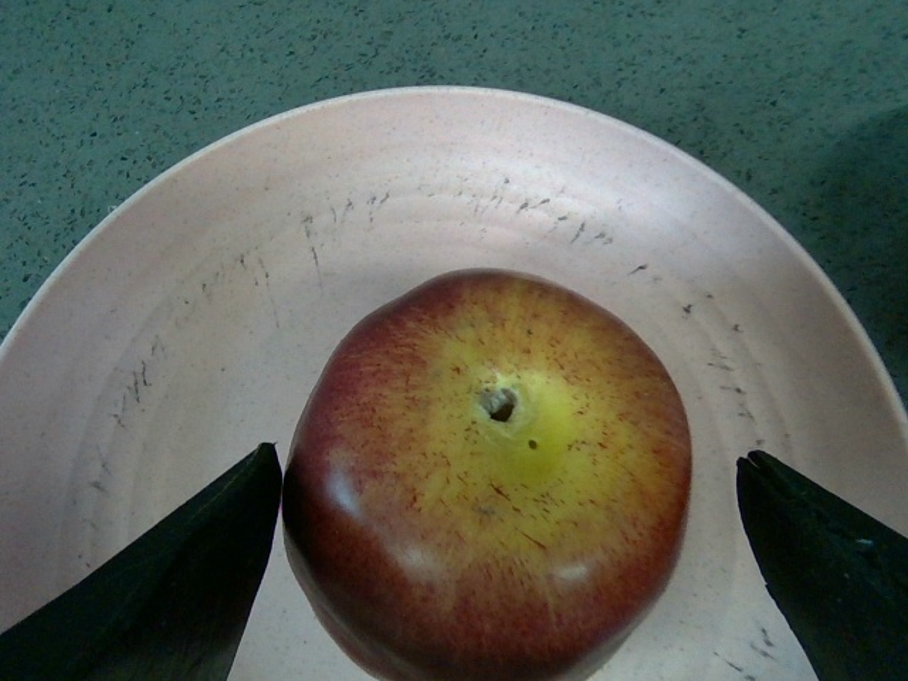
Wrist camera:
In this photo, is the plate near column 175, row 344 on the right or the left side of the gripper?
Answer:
Left.
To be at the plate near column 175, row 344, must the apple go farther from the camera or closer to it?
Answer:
Farther.
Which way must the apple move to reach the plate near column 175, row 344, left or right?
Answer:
Left.
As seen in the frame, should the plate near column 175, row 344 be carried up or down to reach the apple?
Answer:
Down.
